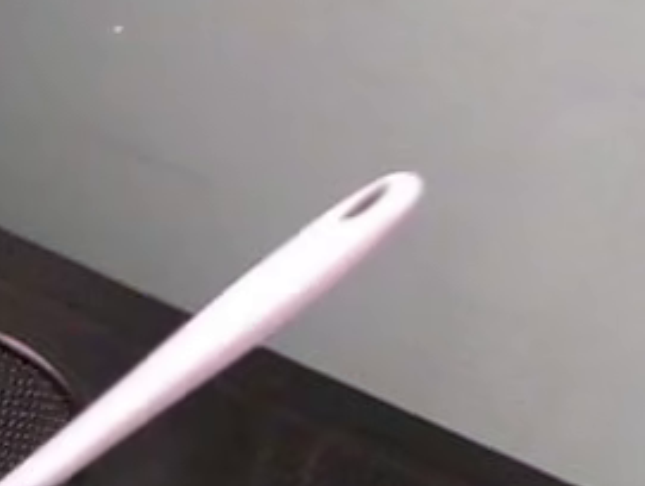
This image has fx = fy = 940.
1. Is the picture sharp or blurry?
The picture is soft and somewhat blurry, with little fine detail.
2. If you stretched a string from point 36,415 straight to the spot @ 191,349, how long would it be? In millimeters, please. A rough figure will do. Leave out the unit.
68
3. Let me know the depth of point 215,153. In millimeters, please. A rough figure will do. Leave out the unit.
774
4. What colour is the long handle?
White with a pinkish tint
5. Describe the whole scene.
A long, pale utensil-like handle with a hole near its end reaches up diagonally from the lower left. Behind it are a plain grey surface and a dark area along the bottom. Part of a dark, textured object with a curved rim shows at the left edge.
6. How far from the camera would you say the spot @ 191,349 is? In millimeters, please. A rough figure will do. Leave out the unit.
177
